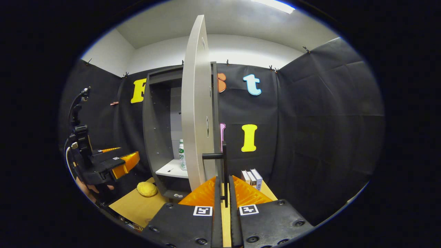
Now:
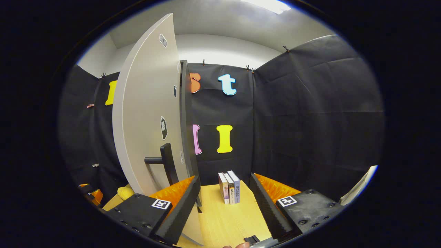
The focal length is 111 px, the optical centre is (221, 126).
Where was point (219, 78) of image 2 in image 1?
[244, 78]
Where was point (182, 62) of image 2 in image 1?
[211, 63]
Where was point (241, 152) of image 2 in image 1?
[264, 152]
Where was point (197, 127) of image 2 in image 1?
[224, 126]
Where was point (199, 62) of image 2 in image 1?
[223, 63]
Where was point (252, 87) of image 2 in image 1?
[276, 88]
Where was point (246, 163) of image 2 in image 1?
[268, 162]
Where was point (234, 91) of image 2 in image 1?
[259, 91]
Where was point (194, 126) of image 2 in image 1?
[221, 125]
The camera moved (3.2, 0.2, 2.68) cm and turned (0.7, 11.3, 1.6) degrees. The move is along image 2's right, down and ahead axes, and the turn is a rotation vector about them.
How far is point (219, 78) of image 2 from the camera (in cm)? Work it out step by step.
Match in image 1: (244, 78)
Lens distortion: too large to triangulate
Depth by eye ≈ 93.8 cm
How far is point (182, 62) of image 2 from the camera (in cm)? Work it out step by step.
Match in image 1: (211, 63)
Lens distortion: too large to triangulate
Depth by eye ≈ 35.7 cm
